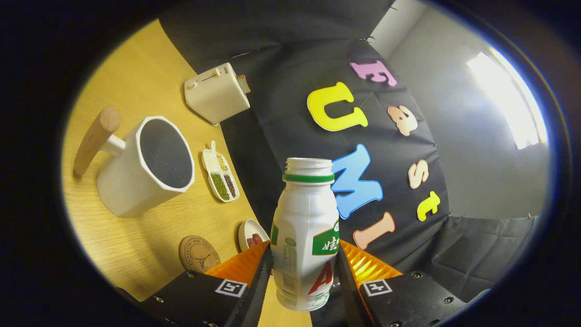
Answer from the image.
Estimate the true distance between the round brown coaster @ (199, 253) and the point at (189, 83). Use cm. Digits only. 65.1
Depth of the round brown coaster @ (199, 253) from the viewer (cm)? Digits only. 23.2
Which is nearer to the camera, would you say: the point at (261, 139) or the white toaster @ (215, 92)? white toaster @ (215, 92)
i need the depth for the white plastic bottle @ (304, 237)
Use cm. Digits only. 9.9
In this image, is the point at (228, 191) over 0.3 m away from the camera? Yes.
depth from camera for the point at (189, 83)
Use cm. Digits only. 49.1
